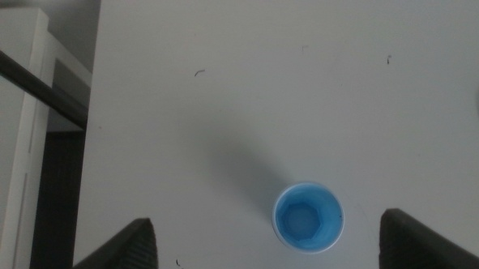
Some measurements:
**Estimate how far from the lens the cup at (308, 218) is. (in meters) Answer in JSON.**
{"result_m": 0.425}

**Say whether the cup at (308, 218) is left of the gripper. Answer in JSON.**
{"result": false}

